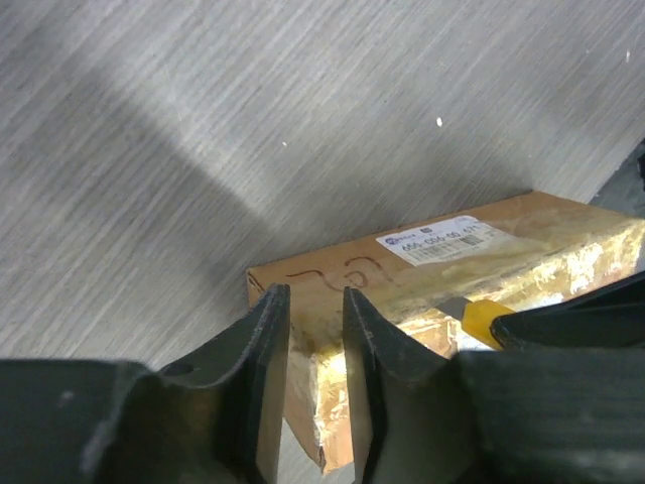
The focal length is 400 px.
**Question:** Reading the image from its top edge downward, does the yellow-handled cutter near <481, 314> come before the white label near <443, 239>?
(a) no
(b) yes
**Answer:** a

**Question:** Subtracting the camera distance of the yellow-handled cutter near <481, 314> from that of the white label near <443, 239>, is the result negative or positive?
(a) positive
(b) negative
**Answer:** a

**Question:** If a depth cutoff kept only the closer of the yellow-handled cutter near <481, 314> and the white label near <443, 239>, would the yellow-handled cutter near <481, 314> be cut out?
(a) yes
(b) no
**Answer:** b

